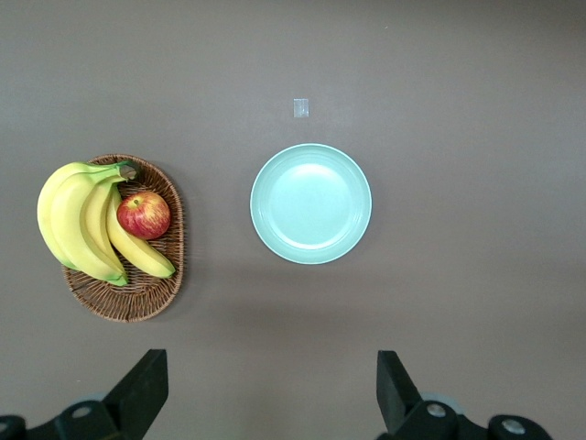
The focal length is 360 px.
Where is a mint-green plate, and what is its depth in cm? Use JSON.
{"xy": [309, 197], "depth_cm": 59.8}
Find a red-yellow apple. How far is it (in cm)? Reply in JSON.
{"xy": [143, 213], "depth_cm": 54.2}
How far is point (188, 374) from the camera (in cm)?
64.1
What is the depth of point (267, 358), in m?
0.635
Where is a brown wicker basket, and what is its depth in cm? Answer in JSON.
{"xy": [147, 295], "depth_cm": 61.6}
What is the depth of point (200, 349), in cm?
63.5
